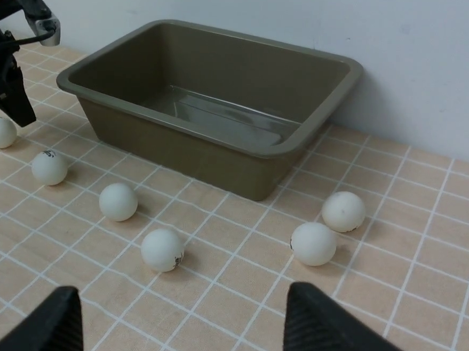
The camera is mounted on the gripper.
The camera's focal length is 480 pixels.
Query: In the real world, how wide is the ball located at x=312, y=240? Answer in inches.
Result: 1.6 inches
